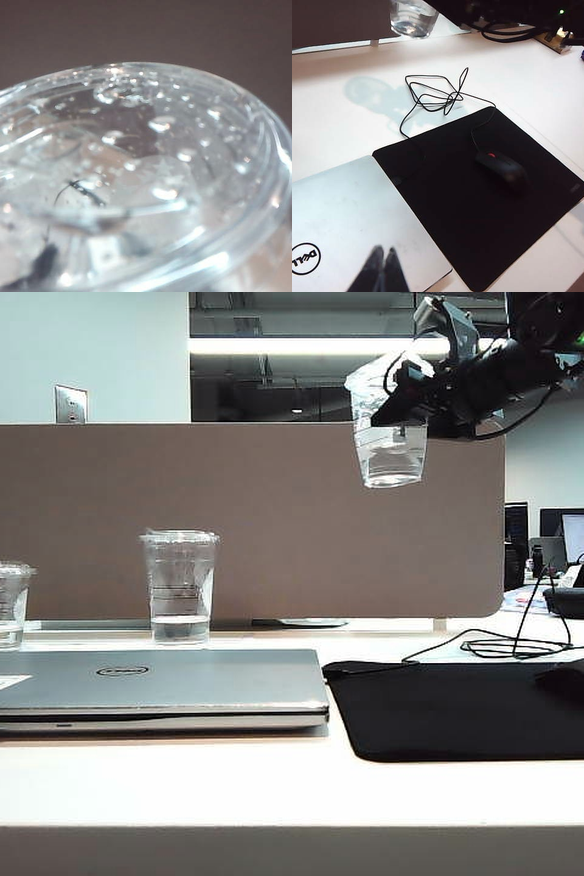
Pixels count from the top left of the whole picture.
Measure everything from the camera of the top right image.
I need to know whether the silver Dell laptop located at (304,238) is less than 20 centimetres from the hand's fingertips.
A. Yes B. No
B
